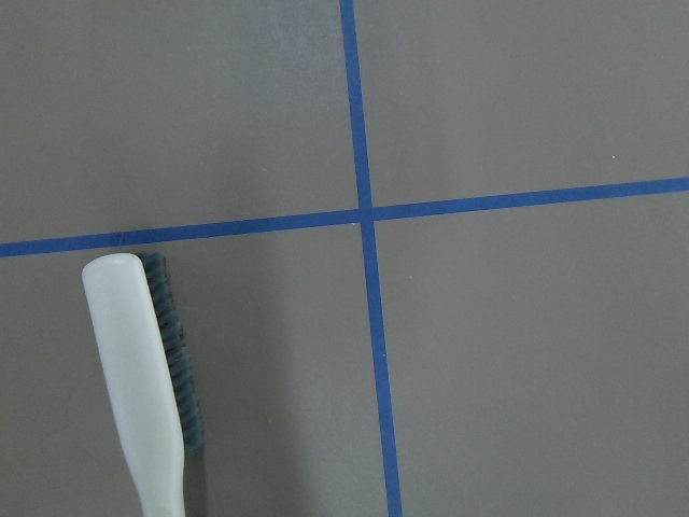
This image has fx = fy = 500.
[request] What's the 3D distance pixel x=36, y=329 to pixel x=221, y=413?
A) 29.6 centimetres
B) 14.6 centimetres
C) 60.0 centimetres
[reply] B
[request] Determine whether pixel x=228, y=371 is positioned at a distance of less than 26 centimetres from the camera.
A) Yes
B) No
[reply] B
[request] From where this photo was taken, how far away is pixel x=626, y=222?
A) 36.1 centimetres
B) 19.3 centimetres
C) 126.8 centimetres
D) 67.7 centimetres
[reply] A
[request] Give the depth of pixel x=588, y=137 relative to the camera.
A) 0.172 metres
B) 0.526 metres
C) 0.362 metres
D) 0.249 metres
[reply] C
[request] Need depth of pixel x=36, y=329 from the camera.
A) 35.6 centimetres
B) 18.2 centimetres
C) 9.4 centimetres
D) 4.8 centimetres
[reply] A
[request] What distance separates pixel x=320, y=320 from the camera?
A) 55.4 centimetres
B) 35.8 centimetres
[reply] B
